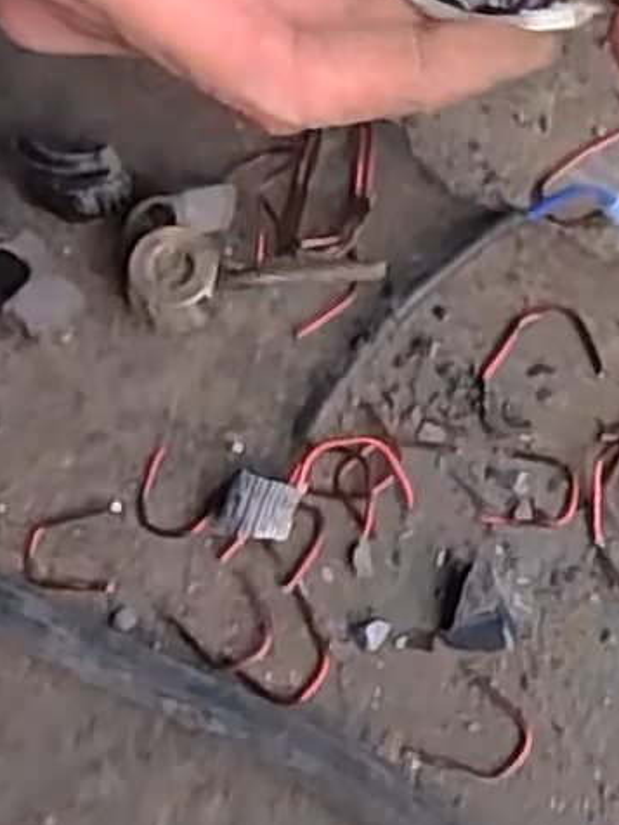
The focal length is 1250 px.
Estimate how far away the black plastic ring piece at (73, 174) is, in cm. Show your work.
Edge pixels: (23, 178), (132, 178)
Actual size ≈ 2.7 cm
Size in the image = 132 - 23 = 109 px
Depth = focal length · actual size / size in the image = 1250 · 2.7 / 109 = 31.0 cm
